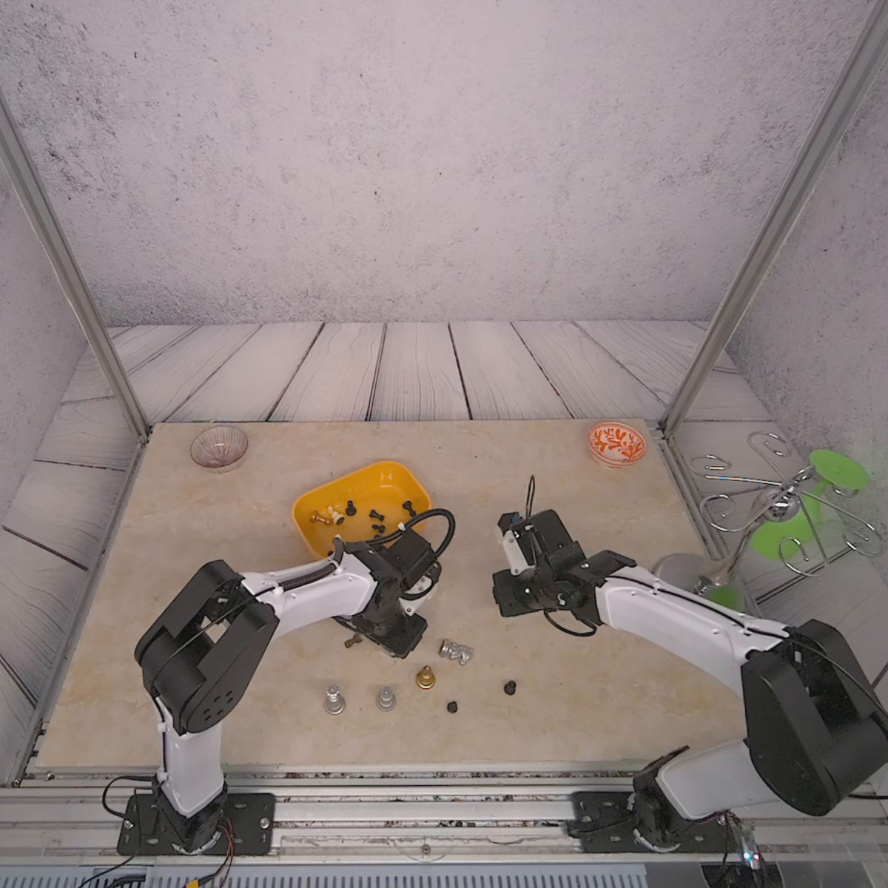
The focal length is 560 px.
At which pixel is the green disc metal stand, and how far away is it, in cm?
(791, 510), 74.6 cm
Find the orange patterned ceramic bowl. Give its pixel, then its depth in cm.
(617, 445), 116.6 cm
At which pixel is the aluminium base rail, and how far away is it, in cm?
(436, 813), 75.9 cm
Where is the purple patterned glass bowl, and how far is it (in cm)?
(218, 446), 116.7 cm
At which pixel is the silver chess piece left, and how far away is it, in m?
(334, 705), 0.837 m
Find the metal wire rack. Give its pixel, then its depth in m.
(774, 493), 0.754 m
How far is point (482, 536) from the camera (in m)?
1.055
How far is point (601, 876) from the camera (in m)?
0.710
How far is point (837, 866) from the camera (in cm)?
72.0
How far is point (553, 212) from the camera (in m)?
0.922
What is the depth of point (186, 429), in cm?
124.0
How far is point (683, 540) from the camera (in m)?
1.055
